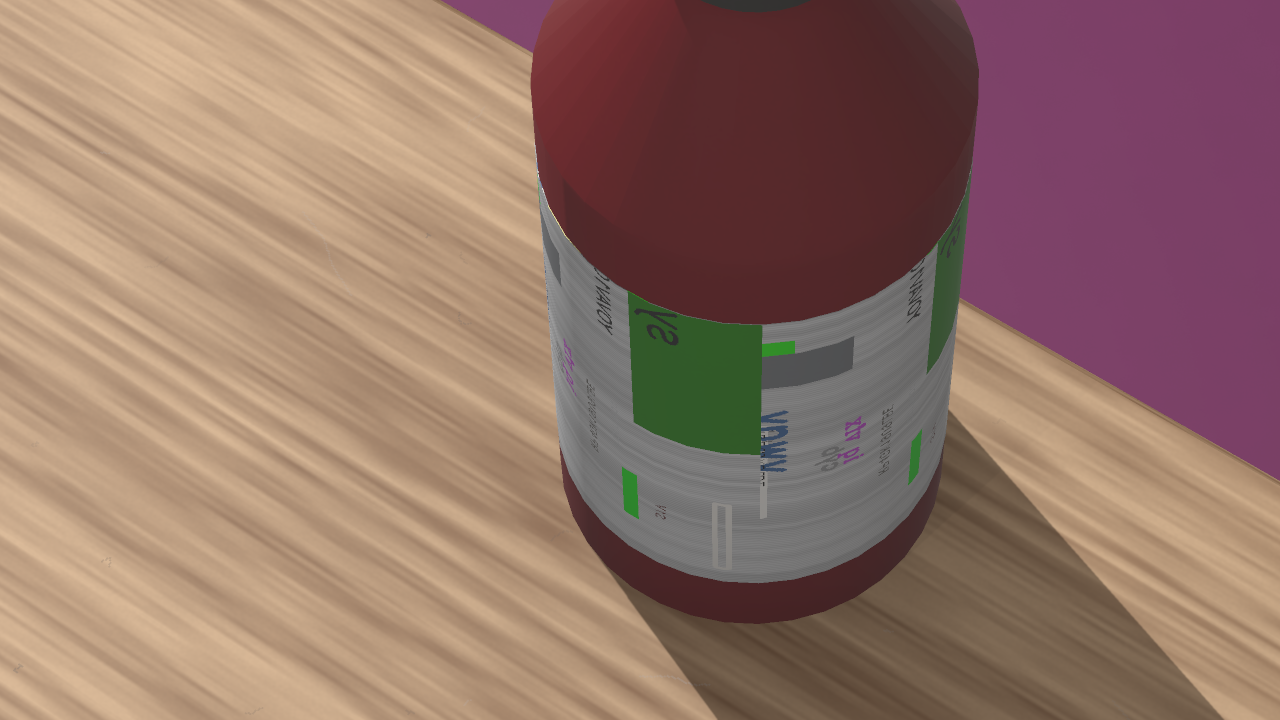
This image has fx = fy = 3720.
| the surface at (269, 18) camera distance | 692 mm |
| the surface at (1128, 477) camera distance | 638 mm |
| farther of the surface at (493, 115) and the surface at (936, 37) | The surface at (493, 115) |
| the surface at (451, 65) range from camera | 685 mm |
| lens-to-surface at (703, 557) distance | 607 mm |
| the surface at (627, 556) depth | 620 mm |
| the surface at (451, 65) to the surface at (627, 556) straight line | 113 mm |
